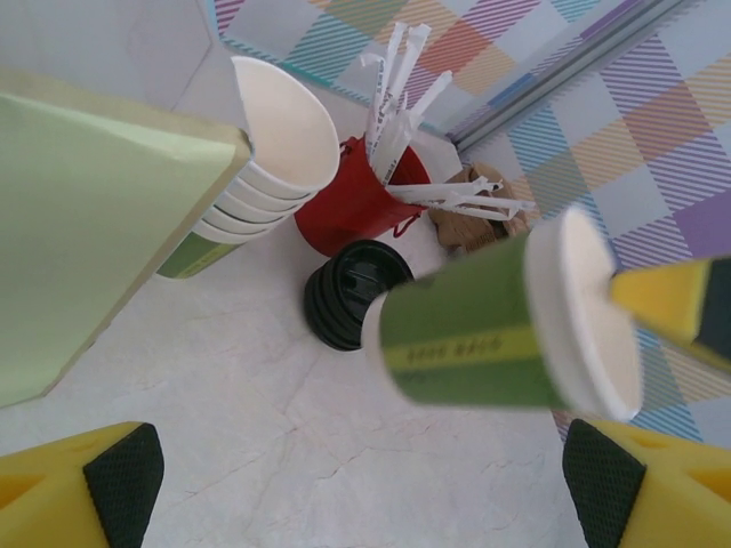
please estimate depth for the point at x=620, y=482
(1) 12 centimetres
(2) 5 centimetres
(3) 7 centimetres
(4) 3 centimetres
3
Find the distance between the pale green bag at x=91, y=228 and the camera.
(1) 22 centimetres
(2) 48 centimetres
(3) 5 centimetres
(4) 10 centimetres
4
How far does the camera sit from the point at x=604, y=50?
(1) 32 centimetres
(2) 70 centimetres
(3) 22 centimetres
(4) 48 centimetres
2
